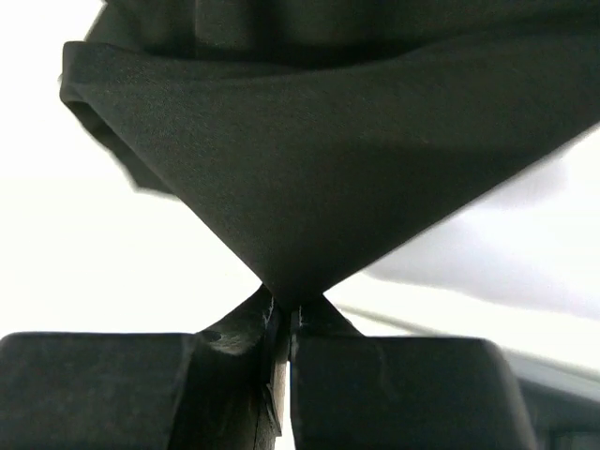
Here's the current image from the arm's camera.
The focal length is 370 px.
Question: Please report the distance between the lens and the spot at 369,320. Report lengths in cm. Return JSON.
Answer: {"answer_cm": 23}

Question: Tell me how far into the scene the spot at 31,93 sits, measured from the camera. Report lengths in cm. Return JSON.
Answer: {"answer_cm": 21}

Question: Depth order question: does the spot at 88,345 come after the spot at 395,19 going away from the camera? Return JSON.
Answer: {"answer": false}

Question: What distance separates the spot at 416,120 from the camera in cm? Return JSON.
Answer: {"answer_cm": 12}

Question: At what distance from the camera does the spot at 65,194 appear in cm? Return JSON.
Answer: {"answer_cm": 26}

